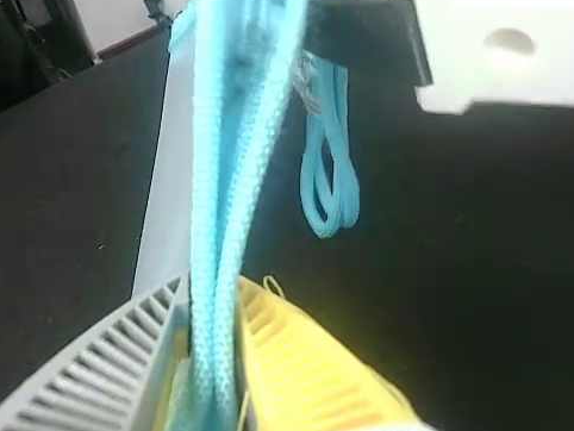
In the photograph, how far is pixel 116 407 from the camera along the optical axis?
0.085 metres

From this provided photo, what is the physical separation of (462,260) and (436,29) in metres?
0.193

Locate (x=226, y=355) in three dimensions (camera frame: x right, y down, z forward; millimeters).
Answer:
(-12, 28, 111)

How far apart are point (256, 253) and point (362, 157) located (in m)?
0.090

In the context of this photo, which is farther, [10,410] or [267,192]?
[267,192]

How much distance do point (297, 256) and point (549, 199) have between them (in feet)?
0.449

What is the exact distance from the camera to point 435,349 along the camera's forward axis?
25.7 centimetres

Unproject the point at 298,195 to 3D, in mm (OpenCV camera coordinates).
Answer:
(7, -12, 321)

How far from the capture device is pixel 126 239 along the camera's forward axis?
1.044 ft

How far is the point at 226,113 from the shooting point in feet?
0.391

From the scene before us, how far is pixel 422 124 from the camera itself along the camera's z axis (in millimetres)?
343

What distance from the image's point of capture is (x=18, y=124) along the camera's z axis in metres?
0.400

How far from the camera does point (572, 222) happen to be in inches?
11.32

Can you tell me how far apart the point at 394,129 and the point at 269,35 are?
0.769 ft

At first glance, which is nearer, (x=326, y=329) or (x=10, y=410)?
(x=10, y=410)

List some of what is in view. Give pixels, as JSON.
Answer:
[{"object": "zipper band", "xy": [229, 144]}]

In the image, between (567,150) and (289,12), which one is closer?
(289,12)

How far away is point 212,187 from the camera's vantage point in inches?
4.52
